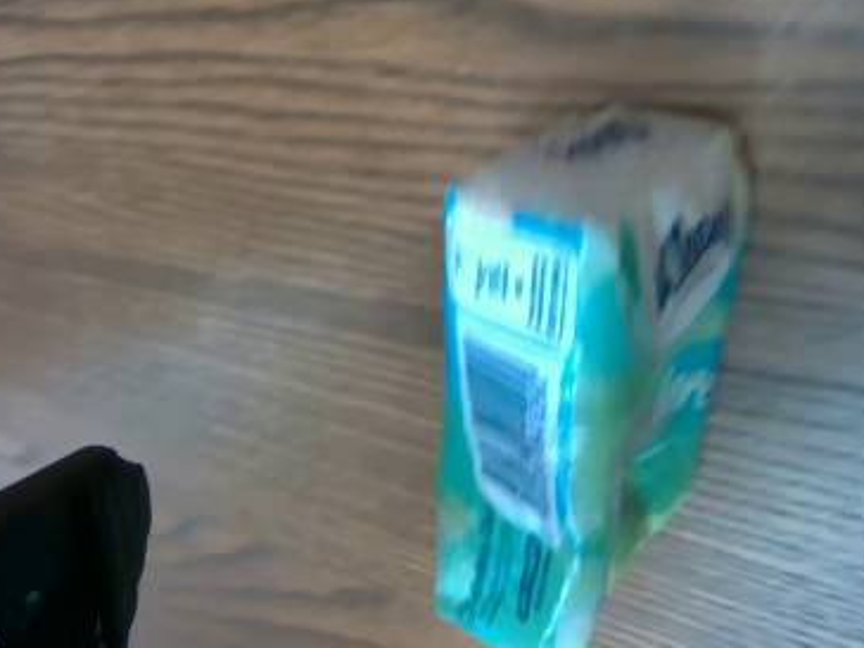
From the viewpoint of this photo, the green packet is 9.0 cm away.
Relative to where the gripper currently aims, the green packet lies 1.2 cm right and 3.3 cm up.
